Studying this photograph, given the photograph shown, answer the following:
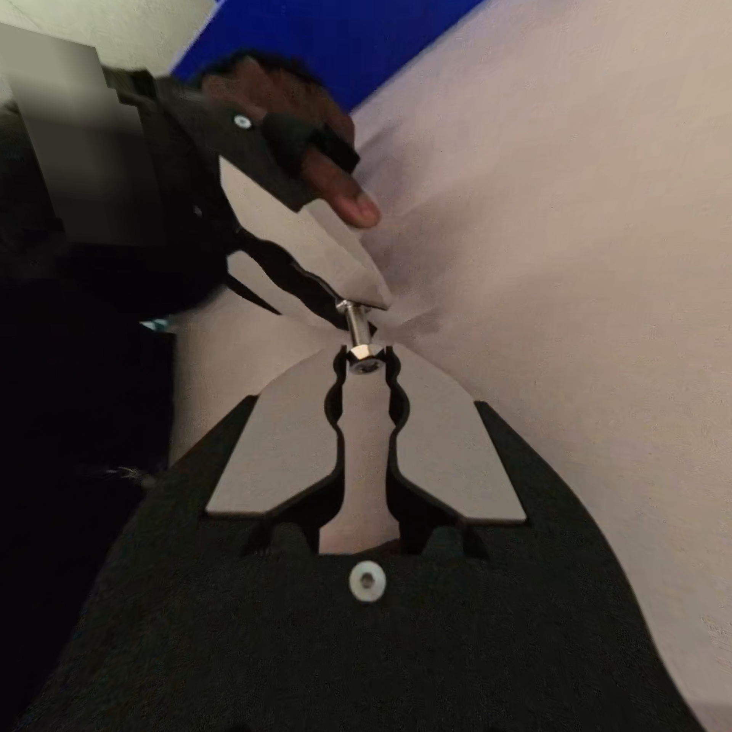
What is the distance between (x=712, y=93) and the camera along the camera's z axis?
0.13 metres

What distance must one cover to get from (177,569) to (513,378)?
135mm

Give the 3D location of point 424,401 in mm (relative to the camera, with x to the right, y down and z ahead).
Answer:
(17, 10, 91)

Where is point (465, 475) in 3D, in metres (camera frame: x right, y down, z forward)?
(0.022, 0.025, 0.069)

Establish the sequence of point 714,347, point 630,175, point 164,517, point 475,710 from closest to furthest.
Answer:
point 475,710 < point 164,517 < point 714,347 < point 630,175

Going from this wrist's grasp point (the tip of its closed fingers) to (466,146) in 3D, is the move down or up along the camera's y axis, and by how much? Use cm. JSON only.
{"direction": "up", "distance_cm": 12.4}

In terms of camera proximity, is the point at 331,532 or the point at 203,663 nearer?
the point at 203,663

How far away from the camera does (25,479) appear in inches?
7.53

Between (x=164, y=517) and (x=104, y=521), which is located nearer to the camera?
(x=164, y=517)

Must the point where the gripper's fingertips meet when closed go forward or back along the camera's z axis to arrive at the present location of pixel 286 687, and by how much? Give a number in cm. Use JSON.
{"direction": "back", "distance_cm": 10.5}

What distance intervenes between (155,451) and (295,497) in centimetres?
27.0

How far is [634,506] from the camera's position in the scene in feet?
0.35

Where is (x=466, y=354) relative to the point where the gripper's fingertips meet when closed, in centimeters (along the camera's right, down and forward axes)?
(5.1, 0.5, 1.1)

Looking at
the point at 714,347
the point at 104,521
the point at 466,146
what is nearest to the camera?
the point at 714,347

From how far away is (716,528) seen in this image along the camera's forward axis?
96 mm

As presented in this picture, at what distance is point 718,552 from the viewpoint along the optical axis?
9.4cm

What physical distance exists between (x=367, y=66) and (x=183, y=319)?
284mm

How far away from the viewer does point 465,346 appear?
15.5 centimetres

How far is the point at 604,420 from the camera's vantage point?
0.12 meters

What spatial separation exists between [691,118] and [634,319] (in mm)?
91

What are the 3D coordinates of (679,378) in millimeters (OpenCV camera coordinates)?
(112, 5, 110)

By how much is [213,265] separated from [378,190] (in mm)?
125

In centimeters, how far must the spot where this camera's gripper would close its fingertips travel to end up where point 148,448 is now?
23.7

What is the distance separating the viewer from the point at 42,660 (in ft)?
0.58

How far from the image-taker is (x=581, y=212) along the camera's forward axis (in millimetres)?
142

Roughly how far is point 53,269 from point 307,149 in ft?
0.40

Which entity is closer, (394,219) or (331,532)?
(331,532)
